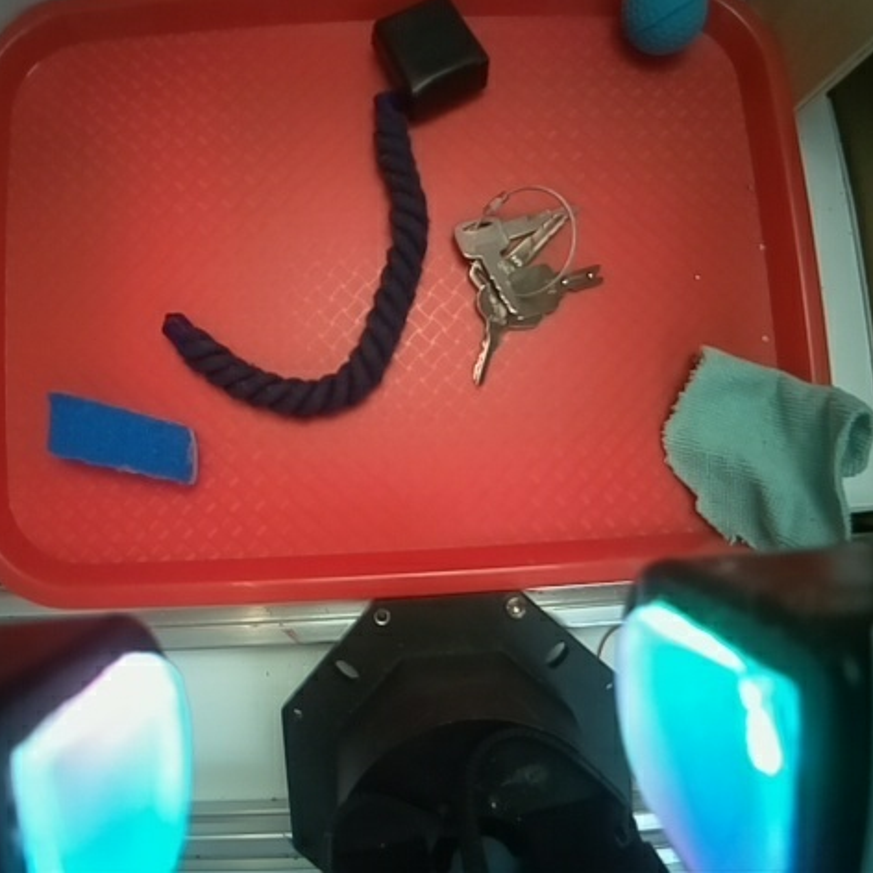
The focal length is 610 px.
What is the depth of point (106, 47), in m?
0.306
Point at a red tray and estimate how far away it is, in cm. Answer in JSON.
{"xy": [180, 206], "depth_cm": 30.2}
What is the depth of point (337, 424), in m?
0.296
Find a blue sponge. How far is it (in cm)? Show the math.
Location: (122, 441)
Edges: (48, 422), (197, 458)
Span in pixels = sqrt((197 - 48)^2 + (458 - 422)^2) = 153 px
Actual span ≈ 7.2 cm
Distance from the camera = focal length * actual span / span in pixels = 610 * 7.2 / 153 = 28.7 cm
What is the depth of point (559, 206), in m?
0.304
